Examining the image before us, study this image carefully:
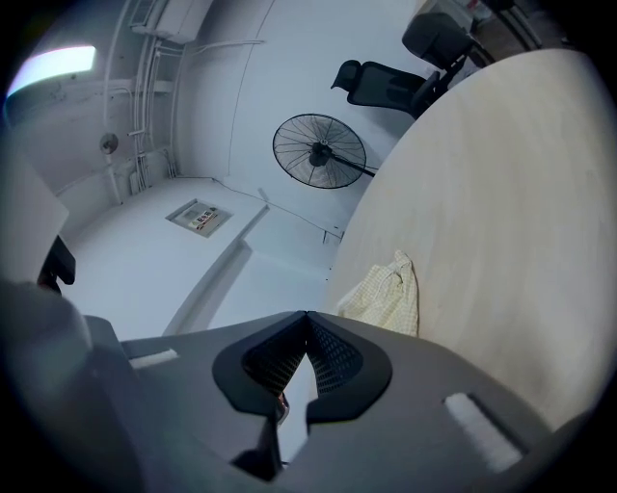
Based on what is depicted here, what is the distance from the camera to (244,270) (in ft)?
3.604

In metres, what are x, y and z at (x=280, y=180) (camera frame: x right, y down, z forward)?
(-0.335, -0.672, 1.542)

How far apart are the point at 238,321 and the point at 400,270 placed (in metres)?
0.954

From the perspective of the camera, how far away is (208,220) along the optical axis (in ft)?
3.848

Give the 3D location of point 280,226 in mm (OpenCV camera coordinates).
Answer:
(-316, -145, 1508)

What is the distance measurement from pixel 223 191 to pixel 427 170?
6.268ft

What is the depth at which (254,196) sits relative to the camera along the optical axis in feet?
5.420

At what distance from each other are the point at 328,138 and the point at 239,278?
1324 millimetres

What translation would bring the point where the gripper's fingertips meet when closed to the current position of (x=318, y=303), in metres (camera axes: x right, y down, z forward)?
(0.075, 0.449, 0.989)

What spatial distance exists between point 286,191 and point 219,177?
3.023 ft

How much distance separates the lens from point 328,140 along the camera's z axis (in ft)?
3.430

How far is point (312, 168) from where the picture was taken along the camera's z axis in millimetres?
1103

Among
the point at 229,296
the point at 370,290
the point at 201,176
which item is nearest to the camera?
the point at 370,290

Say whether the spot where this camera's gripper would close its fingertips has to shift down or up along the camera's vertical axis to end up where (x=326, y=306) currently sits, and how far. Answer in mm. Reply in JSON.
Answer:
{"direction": "down", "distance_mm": 222}

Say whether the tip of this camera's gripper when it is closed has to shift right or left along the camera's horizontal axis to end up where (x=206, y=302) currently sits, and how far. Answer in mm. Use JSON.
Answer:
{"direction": "left", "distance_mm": 676}

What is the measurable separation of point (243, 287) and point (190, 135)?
197.8 cm

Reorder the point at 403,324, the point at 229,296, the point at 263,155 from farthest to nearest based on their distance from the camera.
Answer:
the point at 263,155 > the point at 229,296 > the point at 403,324

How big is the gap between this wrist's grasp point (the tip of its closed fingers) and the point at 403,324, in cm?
18.5

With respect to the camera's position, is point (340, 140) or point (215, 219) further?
point (215, 219)

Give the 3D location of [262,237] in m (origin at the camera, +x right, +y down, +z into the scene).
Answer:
(-0.445, -0.030, 1.328)

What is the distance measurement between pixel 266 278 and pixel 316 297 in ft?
1.411

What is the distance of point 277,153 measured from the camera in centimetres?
93.3

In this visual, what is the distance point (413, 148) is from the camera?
1.045 ft

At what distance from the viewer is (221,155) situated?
143.3 cm

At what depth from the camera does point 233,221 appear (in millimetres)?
1253

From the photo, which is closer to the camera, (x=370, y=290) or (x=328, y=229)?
(x=370, y=290)

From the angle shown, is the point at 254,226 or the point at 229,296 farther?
the point at 254,226
